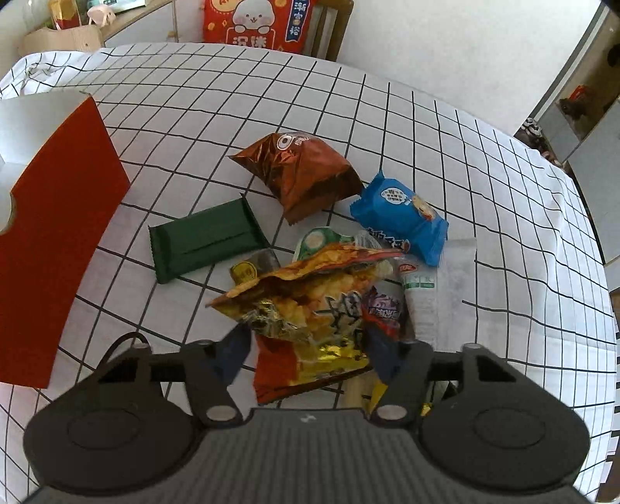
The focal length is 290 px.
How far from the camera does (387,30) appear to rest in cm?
73.1

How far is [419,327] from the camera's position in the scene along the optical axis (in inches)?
7.03

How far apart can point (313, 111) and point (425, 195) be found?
0.160m

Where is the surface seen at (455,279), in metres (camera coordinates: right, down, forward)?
(0.114, 0.016, 0.203)

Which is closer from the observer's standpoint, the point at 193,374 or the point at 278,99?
the point at 193,374

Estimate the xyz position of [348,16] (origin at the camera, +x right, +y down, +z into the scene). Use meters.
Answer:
(0.126, -0.744, 0.654)

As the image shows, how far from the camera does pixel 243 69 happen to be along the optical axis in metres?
0.336

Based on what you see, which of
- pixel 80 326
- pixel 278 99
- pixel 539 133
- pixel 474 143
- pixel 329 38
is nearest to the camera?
pixel 80 326

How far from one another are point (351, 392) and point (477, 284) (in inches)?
6.26

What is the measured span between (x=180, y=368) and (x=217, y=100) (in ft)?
1.054

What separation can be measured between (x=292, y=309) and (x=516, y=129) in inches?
52.40

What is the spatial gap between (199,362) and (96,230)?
7.75 inches

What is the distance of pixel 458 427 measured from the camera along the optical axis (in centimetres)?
4.9

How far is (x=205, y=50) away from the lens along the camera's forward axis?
35.5 centimetres

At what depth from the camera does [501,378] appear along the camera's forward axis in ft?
0.219

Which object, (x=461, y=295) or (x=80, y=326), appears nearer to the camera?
(x=80, y=326)

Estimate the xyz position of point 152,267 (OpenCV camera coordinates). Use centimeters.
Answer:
(-12.2, 0.7, 20.6)

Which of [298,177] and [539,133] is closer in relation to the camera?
[298,177]

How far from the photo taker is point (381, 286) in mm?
226

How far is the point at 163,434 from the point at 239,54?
47.4 cm

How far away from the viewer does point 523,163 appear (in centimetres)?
35.5

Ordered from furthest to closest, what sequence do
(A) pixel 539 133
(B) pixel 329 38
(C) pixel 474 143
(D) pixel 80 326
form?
(A) pixel 539 133 → (B) pixel 329 38 → (C) pixel 474 143 → (D) pixel 80 326

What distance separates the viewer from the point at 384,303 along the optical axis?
21.2 cm
